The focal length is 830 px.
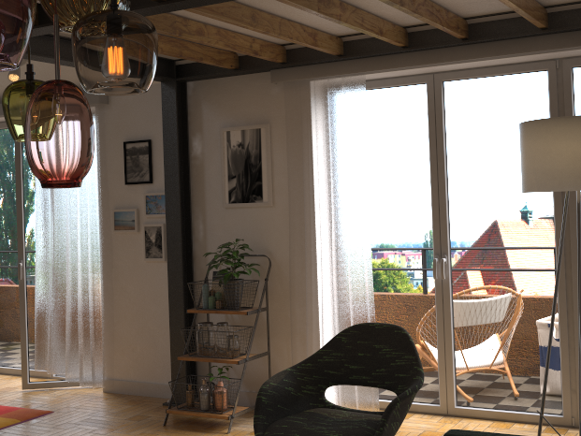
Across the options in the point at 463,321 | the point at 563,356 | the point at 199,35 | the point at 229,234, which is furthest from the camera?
the point at 229,234

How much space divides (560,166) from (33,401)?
4737 mm

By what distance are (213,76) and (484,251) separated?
2.23 m

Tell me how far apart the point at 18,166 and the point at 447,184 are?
351cm

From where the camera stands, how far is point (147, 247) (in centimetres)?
636

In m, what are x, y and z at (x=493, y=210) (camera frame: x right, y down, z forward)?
(1.29, -0.05, 5.25)

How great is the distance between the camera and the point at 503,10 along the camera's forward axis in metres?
4.72

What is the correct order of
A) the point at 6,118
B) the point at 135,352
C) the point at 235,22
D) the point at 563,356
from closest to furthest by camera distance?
the point at 6,118, the point at 235,22, the point at 563,356, the point at 135,352

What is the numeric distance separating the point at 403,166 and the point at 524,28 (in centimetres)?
125

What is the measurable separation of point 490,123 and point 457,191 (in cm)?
49

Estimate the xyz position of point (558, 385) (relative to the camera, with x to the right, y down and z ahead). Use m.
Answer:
(1.64, 1.03, 5.09)

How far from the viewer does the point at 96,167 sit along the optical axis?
21.6ft

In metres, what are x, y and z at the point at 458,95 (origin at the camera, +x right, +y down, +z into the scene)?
(1.10, -0.79, 5.33)

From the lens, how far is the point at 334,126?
215 inches

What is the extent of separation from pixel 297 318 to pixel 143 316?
1.40m

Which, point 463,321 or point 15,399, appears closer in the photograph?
point 463,321

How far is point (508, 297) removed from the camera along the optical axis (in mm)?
5220

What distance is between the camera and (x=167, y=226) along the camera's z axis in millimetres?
6063

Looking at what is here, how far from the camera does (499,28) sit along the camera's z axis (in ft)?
15.9

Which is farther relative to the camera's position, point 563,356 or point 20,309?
point 20,309

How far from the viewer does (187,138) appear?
6.10 meters

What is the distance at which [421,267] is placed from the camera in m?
5.51

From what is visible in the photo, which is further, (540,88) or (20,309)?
(20,309)
